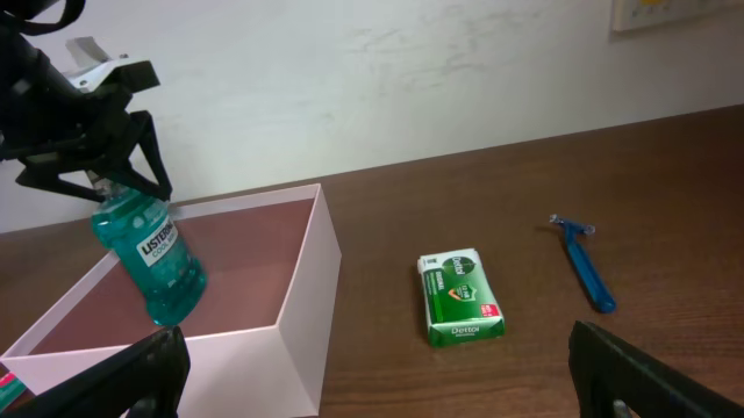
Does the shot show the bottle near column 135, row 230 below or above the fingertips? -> In the shot, the bottle near column 135, row 230 is above the fingertips.
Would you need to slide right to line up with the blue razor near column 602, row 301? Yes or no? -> Yes.
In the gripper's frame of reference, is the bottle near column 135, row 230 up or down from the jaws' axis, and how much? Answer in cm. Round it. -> In the tool frame, the vertical correction needed to align with the bottle near column 135, row 230 is 8 centimeters down.
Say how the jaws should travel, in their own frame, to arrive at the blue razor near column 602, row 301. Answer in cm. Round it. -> Using the gripper's own axes, the move from the fingertips to the blue razor near column 602, row 301 is 18 centimeters to the right, 12 centimeters down and 17 centimeters forward.
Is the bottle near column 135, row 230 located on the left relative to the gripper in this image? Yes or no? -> Yes.
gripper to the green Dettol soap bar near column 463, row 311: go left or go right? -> Going by the photo, right.
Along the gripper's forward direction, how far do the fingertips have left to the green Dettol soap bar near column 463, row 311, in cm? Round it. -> The green Dettol soap bar near column 463, row 311: 16 centimeters.
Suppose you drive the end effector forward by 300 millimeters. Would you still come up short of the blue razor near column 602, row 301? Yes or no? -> No.
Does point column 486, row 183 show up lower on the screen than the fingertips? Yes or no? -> No.
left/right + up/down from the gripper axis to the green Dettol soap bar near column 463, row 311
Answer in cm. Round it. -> The gripper should go 7 centimeters to the right and 12 centimeters down.
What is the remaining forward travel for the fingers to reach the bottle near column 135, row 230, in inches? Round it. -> The bottle near column 135, row 230: 9 inches.
